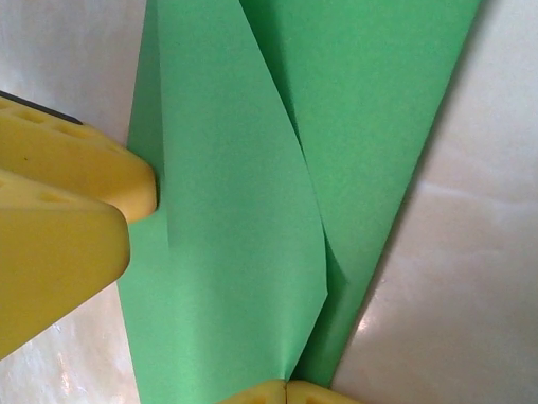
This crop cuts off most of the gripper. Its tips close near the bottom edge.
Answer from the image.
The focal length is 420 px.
To center on the green paper @ <223, 282>, the arm must translate left.
Measured along the approach axis, the fingertips are short of the green paper @ <223, 282> by 0.02 m.
